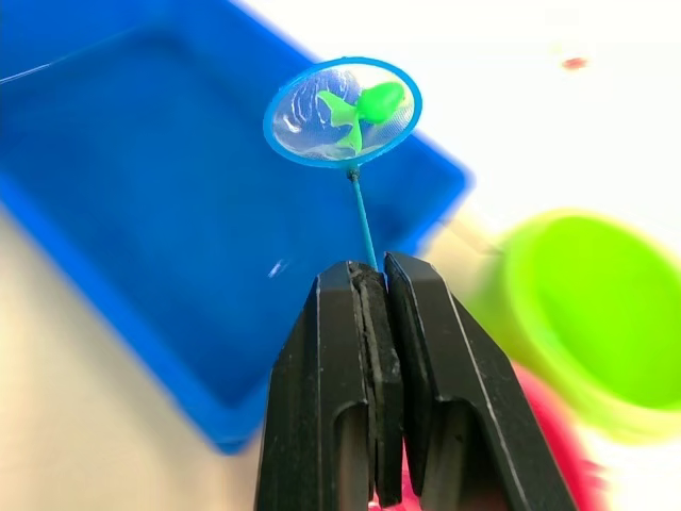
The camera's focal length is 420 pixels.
Seen from the camera, which is farther off, pixel (363, 155) or pixel (304, 314)?
Answer:
Pixel (363, 155).
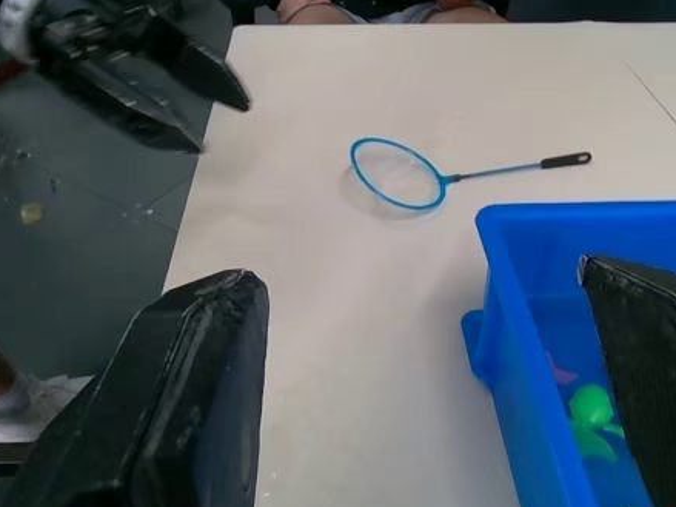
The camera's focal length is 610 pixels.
Seen from the camera, which is farther off, pixel (159, 335) or pixel (76, 57)?
Answer:
Pixel (76, 57).
